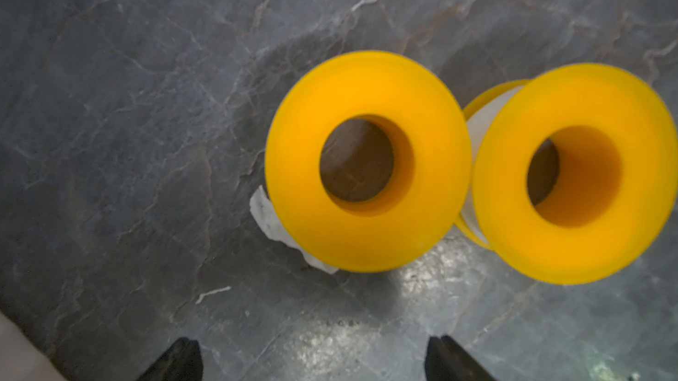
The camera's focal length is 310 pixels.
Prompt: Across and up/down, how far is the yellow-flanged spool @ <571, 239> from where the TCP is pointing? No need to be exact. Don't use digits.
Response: right: three inches, up: one inch

